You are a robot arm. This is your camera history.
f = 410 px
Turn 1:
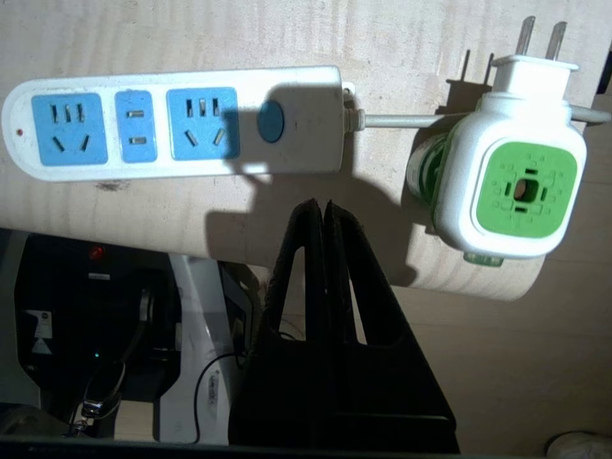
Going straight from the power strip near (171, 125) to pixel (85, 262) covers 73 centimeters.
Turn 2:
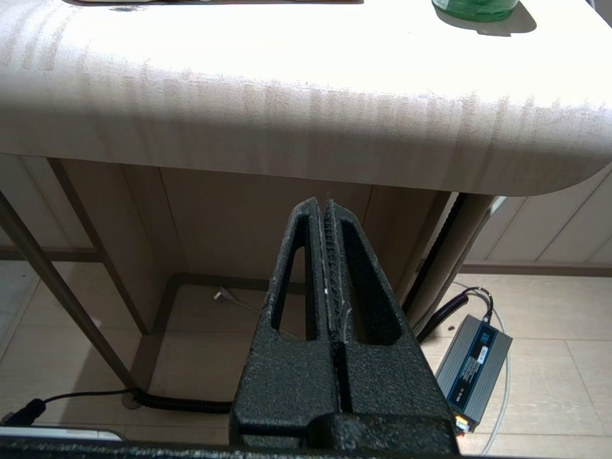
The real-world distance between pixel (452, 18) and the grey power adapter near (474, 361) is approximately 82 centimeters.
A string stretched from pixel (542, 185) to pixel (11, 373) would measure 101 centimeters.
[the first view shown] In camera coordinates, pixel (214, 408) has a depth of 84 centimeters.
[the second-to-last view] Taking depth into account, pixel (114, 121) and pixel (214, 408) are 77 centimeters apart.
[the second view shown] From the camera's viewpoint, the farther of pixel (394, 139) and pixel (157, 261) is pixel (157, 261).
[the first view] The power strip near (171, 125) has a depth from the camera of 21 centimeters.
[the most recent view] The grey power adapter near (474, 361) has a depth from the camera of 89 centimeters.
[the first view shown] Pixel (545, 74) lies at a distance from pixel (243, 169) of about 14 centimeters.
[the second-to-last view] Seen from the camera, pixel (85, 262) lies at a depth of 82 centimeters.
